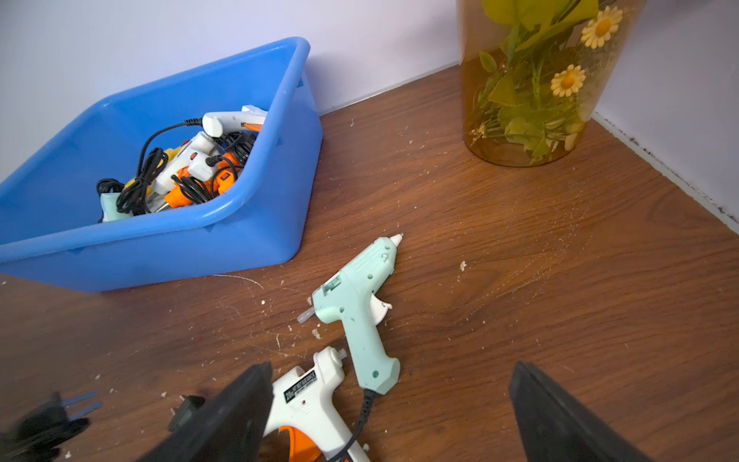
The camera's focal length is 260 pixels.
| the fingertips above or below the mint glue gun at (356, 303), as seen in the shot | below |
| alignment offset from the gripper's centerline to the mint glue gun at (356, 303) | left: 29mm, down: 76mm |
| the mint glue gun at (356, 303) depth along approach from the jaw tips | 126mm |
